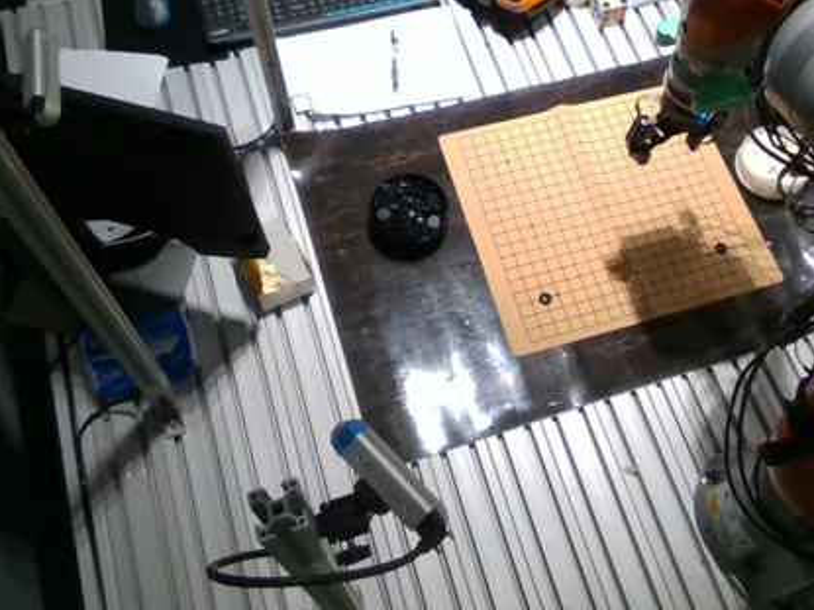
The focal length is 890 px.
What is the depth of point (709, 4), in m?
0.990
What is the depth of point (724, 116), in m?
1.276
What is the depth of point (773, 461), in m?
0.983
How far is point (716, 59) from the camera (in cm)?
107.1
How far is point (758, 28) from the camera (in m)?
1.004
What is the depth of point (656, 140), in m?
1.269
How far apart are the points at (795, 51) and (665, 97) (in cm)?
36.0
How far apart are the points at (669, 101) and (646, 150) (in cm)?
10.1
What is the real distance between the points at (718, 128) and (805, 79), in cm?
45.5
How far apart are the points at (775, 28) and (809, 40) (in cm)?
17.0
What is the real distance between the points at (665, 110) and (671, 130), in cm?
4.0
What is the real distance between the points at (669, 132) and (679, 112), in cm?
5.8
